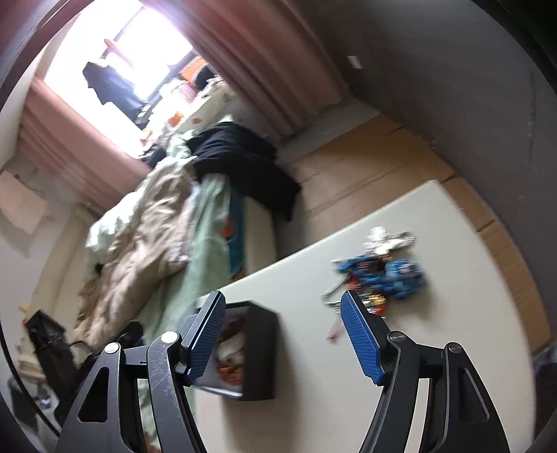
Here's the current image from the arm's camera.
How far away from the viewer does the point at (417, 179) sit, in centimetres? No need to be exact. 71 centimetres
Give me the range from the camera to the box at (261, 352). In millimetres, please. 219 millimetres
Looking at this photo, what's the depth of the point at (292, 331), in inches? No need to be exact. 10 inches
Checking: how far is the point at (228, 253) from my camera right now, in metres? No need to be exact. 0.56 metres
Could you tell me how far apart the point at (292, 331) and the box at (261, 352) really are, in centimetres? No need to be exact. 5 centimetres
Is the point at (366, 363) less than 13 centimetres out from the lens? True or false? true
